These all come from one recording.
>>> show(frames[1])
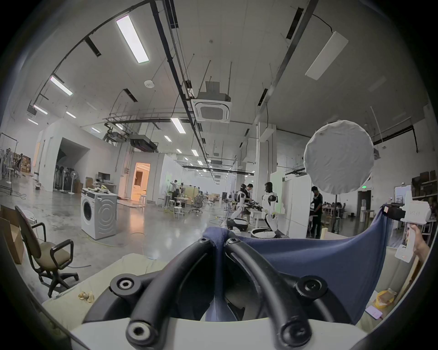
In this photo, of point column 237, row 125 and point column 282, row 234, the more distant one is point column 237, row 125.
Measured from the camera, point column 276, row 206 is 3.79 m away.
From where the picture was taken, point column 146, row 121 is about 4.61 m away.
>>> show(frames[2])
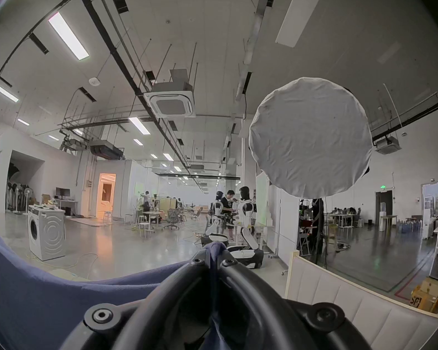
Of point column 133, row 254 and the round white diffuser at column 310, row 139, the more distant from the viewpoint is point column 133, row 254.
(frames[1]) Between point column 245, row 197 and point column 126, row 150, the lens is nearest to point column 245, row 197.
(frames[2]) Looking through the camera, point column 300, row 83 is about 0.70 m away.
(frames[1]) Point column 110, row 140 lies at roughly 5.42 m from the camera.
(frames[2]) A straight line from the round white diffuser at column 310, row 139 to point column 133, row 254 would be 3.67 m long.
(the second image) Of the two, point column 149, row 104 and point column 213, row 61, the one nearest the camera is point column 149, row 104.
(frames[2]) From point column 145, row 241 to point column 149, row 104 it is 3.62 m.
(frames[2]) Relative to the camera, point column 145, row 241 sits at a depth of 3.88 m.
